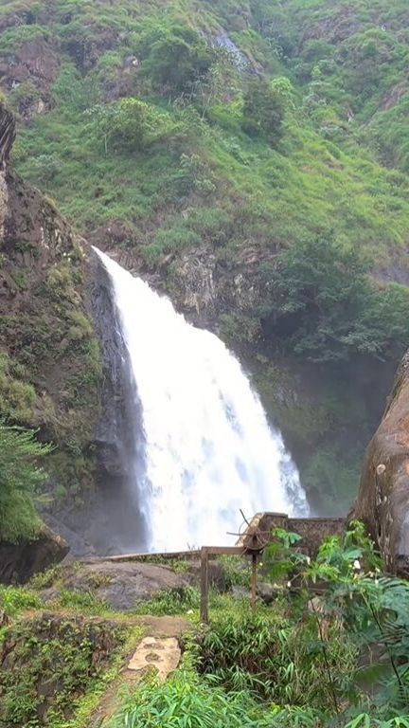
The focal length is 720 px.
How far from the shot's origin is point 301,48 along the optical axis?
58.9 m

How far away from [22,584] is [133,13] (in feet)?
141

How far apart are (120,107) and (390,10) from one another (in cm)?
3945

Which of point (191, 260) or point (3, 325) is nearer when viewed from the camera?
point (3, 325)

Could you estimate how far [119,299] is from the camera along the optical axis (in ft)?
73.9

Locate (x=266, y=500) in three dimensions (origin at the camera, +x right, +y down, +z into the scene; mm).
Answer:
(1934, 4267, 22328)

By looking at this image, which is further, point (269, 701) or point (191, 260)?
point (191, 260)

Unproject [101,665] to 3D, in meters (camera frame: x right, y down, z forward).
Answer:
(-0.88, 2.59, 6.14)

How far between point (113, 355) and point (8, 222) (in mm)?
4706

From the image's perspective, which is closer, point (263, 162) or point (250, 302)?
point (250, 302)

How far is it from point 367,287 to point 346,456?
23.2 feet

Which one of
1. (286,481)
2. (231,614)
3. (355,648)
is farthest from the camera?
(286,481)

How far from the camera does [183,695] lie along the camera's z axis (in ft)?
14.1

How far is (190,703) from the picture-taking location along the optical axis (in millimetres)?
4203

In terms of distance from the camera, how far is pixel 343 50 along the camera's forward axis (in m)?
56.3

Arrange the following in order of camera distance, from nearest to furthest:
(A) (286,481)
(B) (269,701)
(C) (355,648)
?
(C) (355,648), (B) (269,701), (A) (286,481)

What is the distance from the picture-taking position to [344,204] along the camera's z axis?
124 ft

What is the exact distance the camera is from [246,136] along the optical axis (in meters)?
39.9

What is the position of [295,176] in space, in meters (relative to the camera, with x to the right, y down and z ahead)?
(4.88, -9.99, 38.25)

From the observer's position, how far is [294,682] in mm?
5543

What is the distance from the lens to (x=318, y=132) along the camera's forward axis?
48062 millimetres

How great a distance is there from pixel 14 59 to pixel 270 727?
1531 inches

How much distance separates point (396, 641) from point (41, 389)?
1601 cm
